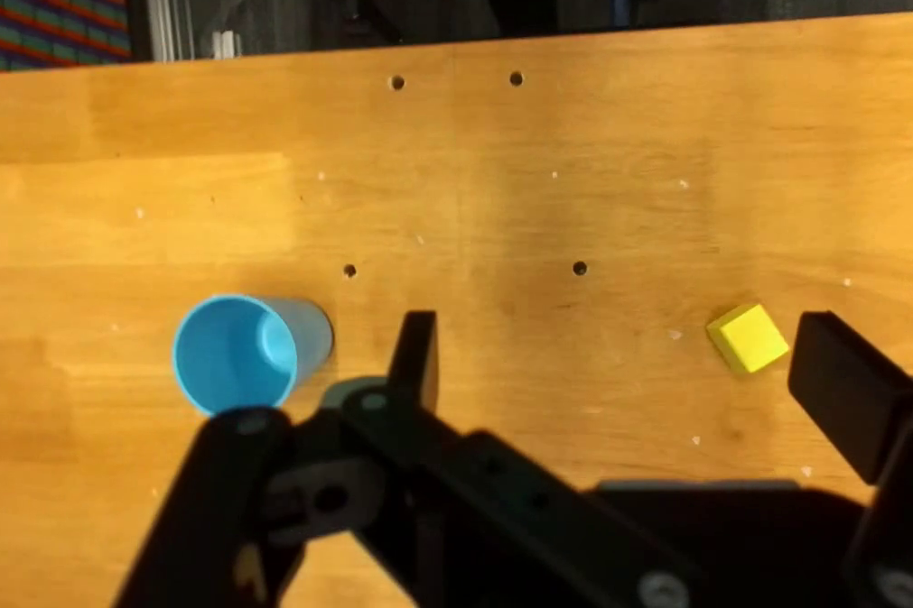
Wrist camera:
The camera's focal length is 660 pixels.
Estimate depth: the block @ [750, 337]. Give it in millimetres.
428 mm
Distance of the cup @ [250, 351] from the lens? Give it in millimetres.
489 mm
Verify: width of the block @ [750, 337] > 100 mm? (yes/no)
no
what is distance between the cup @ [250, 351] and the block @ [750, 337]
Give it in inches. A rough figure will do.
14 in
